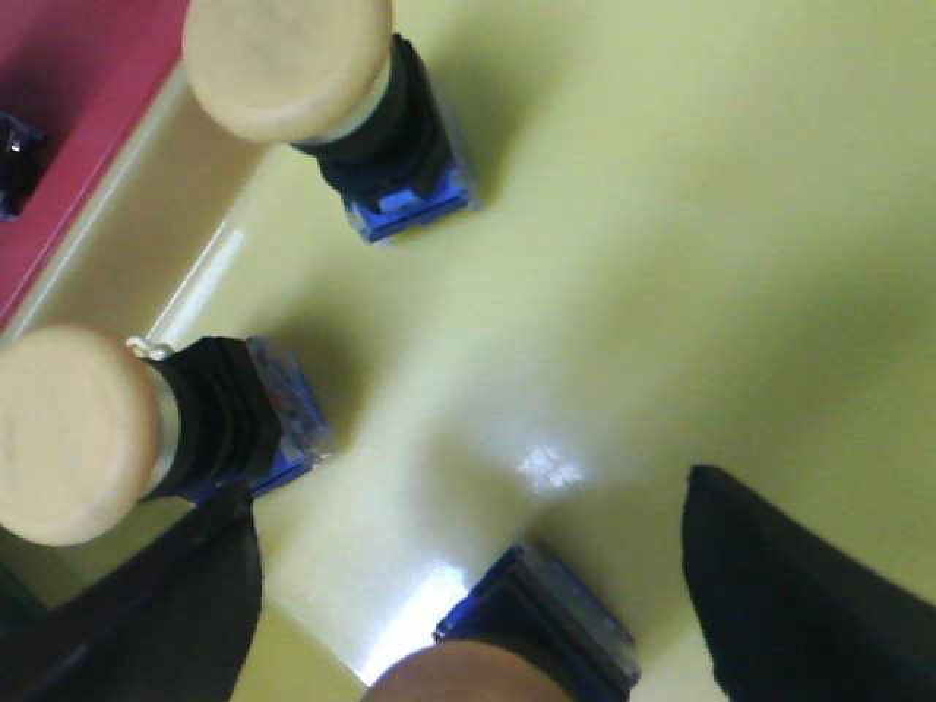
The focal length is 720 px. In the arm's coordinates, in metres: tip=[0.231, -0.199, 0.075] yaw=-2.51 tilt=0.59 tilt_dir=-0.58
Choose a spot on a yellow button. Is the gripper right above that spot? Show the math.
Yellow button: pixel (468, 677)
Going straight down, the gripper lands at: (542, 509)
Error right in the image: about 0.003 m
Error up in the image: about -0.017 m
Image right, in the arm's axes = (cos(yaw), sin(yaw)) = (cos(-2.51), sin(-2.51)) = (-0.807, -0.590)
Image up, in the arm's axes = (-sin(yaw), cos(yaw)) = (0.590, -0.807)
Move = error right * image right + error up * image up = 0.003 * (-0.807, -0.590) + (-0.017) * (0.590, -0.807) = (-0.012, 0.012) m
Goal = tip + move = (0.231, -0.199) + (-0.012, 0.012) = (0.219, -0.187) m
Length of the move = sqrt((-0.012)^2 + 0.012^2) = 0.017 m
Lined up (within 0.02 m)? 0.017 < 0.02, so yes
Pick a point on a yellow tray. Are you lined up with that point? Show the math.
Yellow tray: pixel (673, 220)
Going straight down, the gripper lands at: (542, 509)
Error right in the image: about 0.037 m
Error up in the image: about 0.071 m
Image right, in the arm's axes = (cos(yaw), sin(yaw)) = (cos(-2.51), sin(-2.51)) = (-0.807, -0.590)
Image up, in the arm's axes = (-sin(yaw), cos(yaw)) = (0.590, -0.807)
Move = error right * image right + error up * image up = 0.037 * (-0.807, -0.590) + 0.071 * (0.590, -0.807) = (0.012, -0.079) m
Goal = tip + move = (0.231, -0.199) + (0.012, -0.079) = (0.243, -0.278) m
Length of the move = sqrt(0.012^2 + (-0.079)^2) = 0.080 m
Lined up (within 0.02 m)? 0.080 >= 0.02, so no
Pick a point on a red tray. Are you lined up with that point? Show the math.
Red tray: pixel (73, 75)
Going straight down, the gripper lands at: (542, 509)
Error right in the image: about -0.140 m
Error up in the image: about 0.135 m
Image right, in the arm's axes = (cos(yaw), sin(yaw)) = (cos(-2.51), sin(-2.51)) = (-0.807, -0.590)
Image up, in the arm's axes = (-sin(yaw), cos(yaw)) = (0.590, -0.807)
Move = error right * image right + error up * image up = -0.140 * (-0.807, -0.590) + 0.135 * (0.590, -0.807) = (0.193, -0.026) m
Goal = tip + move = (0.231, -0.199) + (0.193, -0.026) = (0.424, -0.225) m
Length of the move = sqrt(0.193^2 + (-0.026)^2) = 0.195 m
Lined up (within 0.02 m)? 0.195 >= 0.02, so no
